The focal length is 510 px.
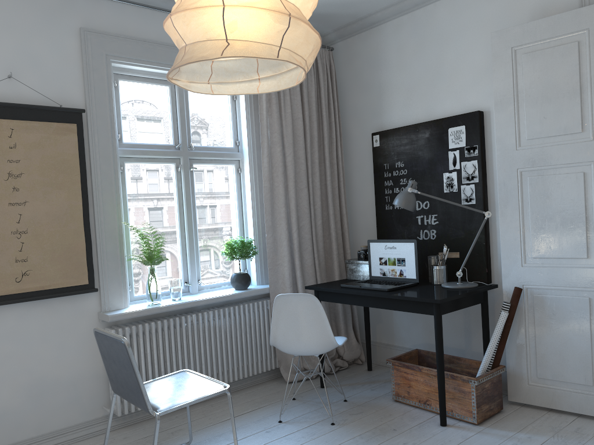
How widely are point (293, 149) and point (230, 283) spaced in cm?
115

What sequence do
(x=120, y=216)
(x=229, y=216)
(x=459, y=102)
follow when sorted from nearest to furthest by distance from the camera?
(x=120, y=216) < (x=459, y=102) < (x=229, y=216)

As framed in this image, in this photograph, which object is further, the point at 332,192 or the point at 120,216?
the point at 332,192

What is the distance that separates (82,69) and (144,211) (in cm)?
99

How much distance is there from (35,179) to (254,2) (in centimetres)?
249

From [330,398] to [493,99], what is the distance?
230 centimetres

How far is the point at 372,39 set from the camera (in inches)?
163

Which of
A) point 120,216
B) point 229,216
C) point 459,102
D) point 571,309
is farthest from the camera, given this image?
point 229,216

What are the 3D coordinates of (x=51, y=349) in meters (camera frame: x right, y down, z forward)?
(-1.47, 0.70, 3.07)

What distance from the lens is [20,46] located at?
299cm

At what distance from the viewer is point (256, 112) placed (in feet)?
13.3

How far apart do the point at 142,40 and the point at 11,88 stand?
90cm

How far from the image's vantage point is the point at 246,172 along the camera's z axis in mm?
4056

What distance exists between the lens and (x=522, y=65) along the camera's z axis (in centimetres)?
310

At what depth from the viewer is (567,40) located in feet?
9.63

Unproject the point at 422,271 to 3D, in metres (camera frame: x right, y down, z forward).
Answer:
(0.94, 0.30, 3.86)

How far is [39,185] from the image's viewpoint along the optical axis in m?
3.00

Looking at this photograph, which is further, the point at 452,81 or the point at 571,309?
the point at 452,81

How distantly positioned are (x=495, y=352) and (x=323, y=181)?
6.22ft

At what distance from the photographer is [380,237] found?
4.15 meters

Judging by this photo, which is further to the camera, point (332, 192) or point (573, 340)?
point (332, 192)

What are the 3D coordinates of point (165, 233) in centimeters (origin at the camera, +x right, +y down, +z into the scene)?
(-87, 1, 340)

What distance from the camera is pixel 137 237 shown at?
3556mm
